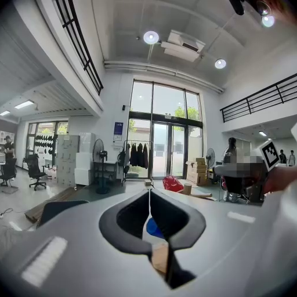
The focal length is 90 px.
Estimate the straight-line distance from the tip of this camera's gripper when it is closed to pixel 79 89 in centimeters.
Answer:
241.8

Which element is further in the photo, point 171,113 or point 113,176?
point 171,113

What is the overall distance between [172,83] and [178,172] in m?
4.201

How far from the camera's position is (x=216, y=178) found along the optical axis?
2.802 meters

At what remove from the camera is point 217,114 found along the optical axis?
12.377 ft

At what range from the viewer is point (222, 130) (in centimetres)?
374.6

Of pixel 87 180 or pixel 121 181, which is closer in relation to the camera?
pixel 87 180

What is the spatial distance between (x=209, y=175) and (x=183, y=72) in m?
5.019

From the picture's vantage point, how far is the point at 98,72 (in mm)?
2399

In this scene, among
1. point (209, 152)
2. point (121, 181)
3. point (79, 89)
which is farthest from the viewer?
point (209, 152)

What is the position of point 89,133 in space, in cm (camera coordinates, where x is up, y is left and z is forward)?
(46.5, 187.9, 248.2)

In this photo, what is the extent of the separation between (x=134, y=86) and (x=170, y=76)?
1.760 m

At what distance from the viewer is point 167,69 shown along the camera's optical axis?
2977mm

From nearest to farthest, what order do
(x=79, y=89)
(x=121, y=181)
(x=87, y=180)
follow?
1. (x=79, y=89)
2. (x=87, y=180)
3. (x=121, y=181)

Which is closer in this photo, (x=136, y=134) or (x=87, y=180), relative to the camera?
(x=87, y=180)

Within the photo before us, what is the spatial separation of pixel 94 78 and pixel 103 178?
3.269 m

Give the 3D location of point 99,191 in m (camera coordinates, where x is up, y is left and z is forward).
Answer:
(-1.134, 1.296, 2.028)

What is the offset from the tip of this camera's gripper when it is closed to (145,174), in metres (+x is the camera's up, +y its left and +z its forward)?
(-0.972, 0.115, 3.280)

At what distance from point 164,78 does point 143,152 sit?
3515 mm

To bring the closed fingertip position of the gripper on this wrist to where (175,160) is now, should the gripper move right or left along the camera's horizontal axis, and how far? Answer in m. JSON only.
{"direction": "right", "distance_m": 1.151}

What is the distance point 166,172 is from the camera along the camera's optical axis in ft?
11.388

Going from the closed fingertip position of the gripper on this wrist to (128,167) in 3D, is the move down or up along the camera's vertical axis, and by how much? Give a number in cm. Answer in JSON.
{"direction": "down", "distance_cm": 60.3}

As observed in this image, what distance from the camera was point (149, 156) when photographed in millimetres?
3366

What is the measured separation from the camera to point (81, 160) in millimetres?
2287

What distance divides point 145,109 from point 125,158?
2.133 meters

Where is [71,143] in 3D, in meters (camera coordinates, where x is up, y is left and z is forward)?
(0.144, 2.459, 2.262)

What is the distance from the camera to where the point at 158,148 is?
348.4cm
